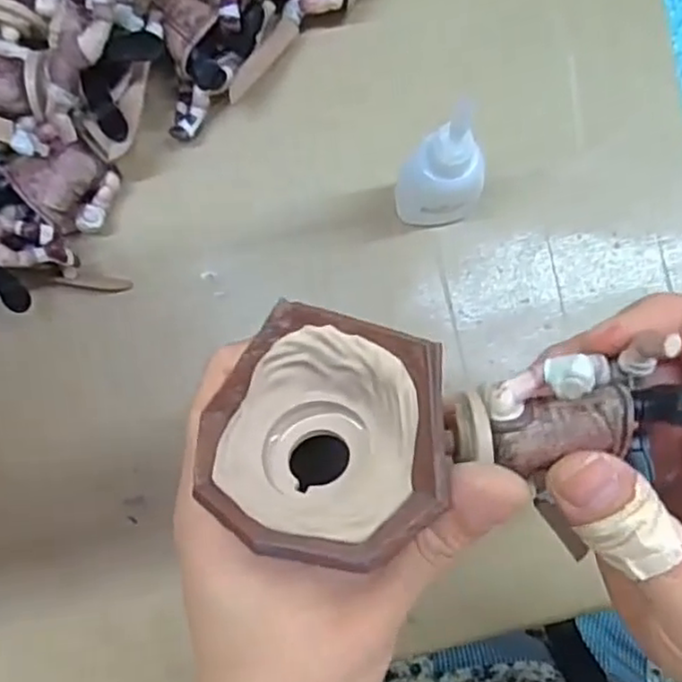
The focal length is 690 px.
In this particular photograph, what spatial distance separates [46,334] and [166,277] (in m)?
0.057

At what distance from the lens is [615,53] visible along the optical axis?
1.045ft

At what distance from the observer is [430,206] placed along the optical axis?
291 mm

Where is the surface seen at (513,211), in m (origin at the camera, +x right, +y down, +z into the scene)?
(0.077, -0.056, 0.313)

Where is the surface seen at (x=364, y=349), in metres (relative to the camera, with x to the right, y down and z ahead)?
(0.006, 0.003, 0.167)

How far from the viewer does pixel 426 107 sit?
0.316 meters

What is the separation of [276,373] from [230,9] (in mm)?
176

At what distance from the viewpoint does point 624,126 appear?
0.315m

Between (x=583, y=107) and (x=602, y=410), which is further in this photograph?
(x=583, y=107)

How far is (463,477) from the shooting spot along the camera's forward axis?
0.161 meters

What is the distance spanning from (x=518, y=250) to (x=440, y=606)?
0.534ft

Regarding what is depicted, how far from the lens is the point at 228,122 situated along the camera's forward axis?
314 millimetres

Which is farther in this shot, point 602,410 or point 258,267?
point 258,267

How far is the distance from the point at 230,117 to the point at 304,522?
0.695 ft

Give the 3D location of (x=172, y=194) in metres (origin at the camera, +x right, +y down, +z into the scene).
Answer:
(-0.072, -0.061, 0.313)

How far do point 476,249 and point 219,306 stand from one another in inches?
4.57

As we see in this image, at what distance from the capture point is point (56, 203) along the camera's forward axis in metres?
0.288

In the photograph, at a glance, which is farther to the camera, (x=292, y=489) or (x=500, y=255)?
(x=500, y=255)

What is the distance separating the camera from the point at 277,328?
0.179 metres

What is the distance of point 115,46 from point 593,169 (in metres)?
0.200

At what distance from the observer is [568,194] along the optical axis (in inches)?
12.33
